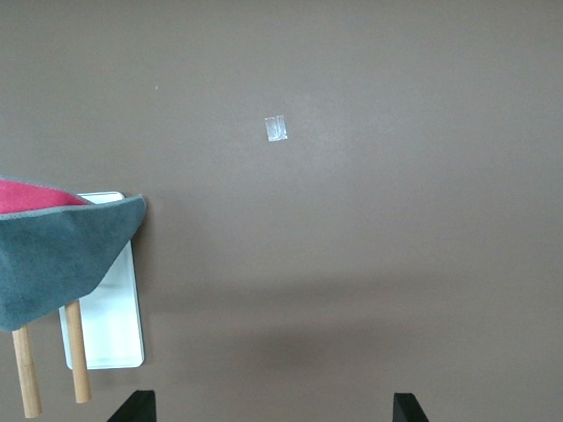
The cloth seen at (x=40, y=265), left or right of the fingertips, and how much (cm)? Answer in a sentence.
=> With respect to the gripper tips, the lateral displacement of the cloth seen at (x=40, y=265) is 23.9 centimeters left.
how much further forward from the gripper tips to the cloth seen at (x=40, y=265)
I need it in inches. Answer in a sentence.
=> In the pointing direction, the distance still to close between the jaws and the cloth seen at (x=40, y=265) is 8.6 inches.
